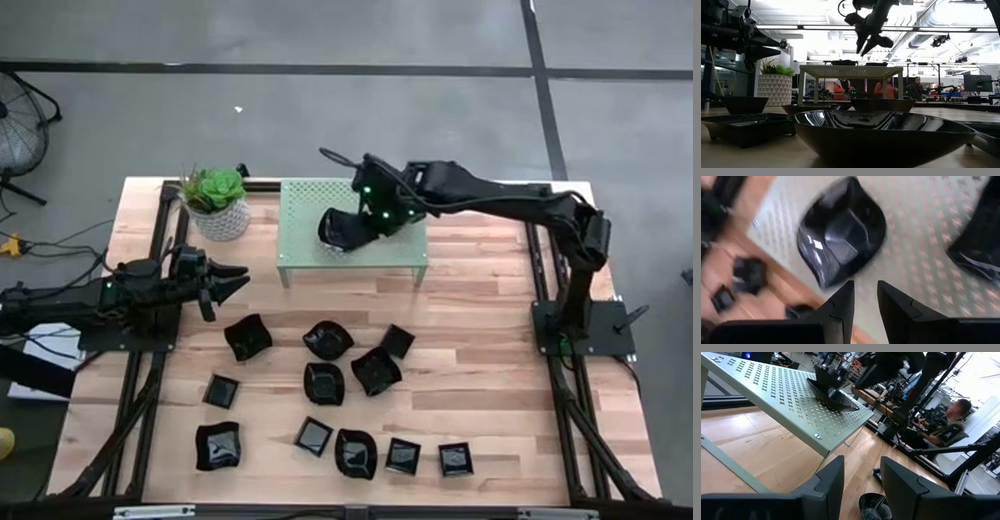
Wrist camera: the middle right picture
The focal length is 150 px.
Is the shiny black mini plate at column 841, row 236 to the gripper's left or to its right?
Looks like left.
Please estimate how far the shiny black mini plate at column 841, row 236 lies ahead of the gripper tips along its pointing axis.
I'd say 4.6cm.
